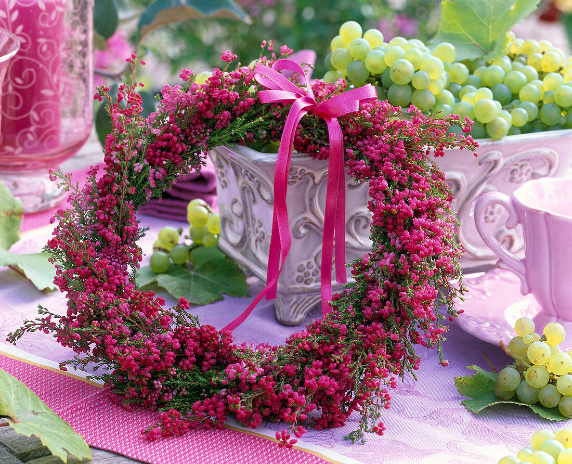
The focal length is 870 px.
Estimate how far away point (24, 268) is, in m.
0.648
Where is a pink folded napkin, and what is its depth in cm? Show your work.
Pixel: (184, 195)
Endpoints: (143, 213), (216, 177)
Size in pixels = sqrt((216 - 143)^2 + (213 - 177)^2) = 81 px
Physical size: about 7.2 cm
Distance from the camera = focal length * physical size / size in pixels = 870 * 7.2 / 81 = 77.3 cm
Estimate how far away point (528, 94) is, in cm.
65.2
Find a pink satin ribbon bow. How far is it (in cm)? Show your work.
Pixel: (282, 171)
Endpoints: (301, 68), (324, 315)
Size in pixels = sqrt((324 - 301)^2 + (315 - 68)^2) = 248 px
Physical size: about 16.4 cm
Distance from the camera = focal length * physical size / size in pixels = 870 * 16.4 / 248 = 57.5 cm
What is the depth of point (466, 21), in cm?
69.9
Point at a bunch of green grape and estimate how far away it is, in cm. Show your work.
Pixel: (196, 233)
Endpoints: (151, 268), (213, 212)
Size in pixels = sqrt((213 - 151)^2 + (268 - 212)^2) = 84 px
Physical size: about 6.7 cm
Distance from the camera = focal length * physical size / size in pixels = 870 * 6.7 / 84 = 69.4 cm
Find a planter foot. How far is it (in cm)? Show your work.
Pixel: (295, 307)
Endpoints: (275, 313), (321, 298)
Size in pixels = sqrt((321 - 275)^2 + (313 - 298)^2) = 48 px
Physical size: about 3.4 cm
Distance from the camera = focal length * physical size / size in pixels = 870 * 3.4 / 48 = 61.6 cm
